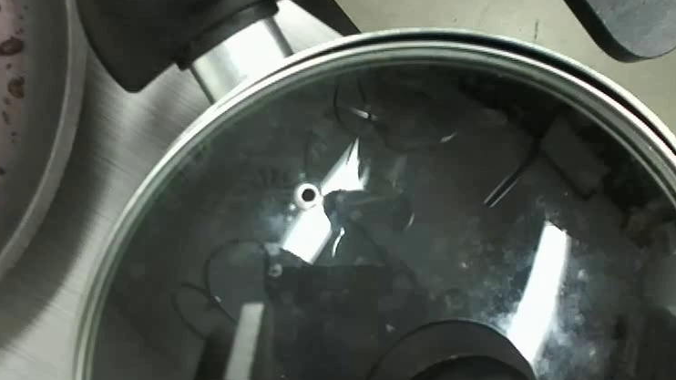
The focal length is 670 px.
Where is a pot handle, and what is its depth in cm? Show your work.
Pixel: (191, 21)
Opposite edges: (79, 11), (276, 11)
Span in pixels = 276 - 79 = 197 px
Physical span ≈ 6.5 cm
Distance = focal length * physical span / span in pixels = 670 * 6.5 / 197 = 22.1 cm
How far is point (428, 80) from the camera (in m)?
0.237
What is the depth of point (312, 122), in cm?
23.4
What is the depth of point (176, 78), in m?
0.327
